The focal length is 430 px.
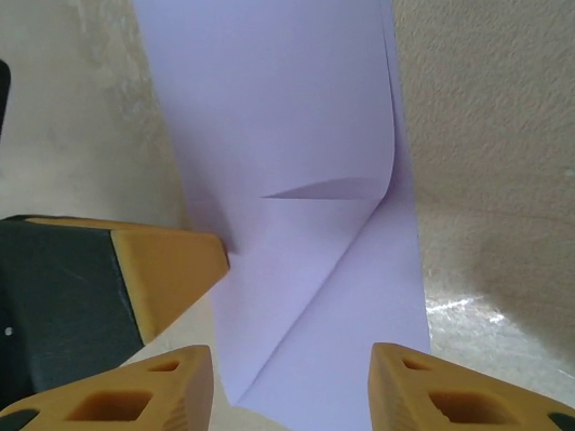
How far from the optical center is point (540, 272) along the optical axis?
0.295 ft

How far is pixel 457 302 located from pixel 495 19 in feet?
0.211

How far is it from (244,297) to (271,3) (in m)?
0.104

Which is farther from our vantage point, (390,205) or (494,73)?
(390,205)

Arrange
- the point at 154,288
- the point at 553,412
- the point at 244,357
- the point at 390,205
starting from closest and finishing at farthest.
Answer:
the point at 553,412 < the point at 390,205 < the point at 154,288 < the point at 244,357

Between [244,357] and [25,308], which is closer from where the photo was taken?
[25,308]

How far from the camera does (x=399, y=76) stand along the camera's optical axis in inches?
3.86

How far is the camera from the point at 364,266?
121 millimetres

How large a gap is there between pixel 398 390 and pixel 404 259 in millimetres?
45

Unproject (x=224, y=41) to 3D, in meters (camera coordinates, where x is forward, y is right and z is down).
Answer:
(0.133, -0.020, -0.055)

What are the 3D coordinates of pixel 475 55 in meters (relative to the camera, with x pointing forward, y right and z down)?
(0.086, 0.038, -0.033)

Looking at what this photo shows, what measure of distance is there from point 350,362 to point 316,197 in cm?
5.5

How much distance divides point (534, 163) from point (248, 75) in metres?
0.083

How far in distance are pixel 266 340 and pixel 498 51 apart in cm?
12.5

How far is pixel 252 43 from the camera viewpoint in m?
0.125

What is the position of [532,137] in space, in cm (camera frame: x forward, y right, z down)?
(8.3, 4.9, -1.5)

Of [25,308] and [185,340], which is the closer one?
[25,308]

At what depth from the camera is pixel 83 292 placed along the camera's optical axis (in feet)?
0.407

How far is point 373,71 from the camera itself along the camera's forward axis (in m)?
0.102

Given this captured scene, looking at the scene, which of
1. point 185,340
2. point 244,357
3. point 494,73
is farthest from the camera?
point 185,340

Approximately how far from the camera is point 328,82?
0.367 feet

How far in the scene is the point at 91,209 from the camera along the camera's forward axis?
0.795 feet

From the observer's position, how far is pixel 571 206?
8.3 cm
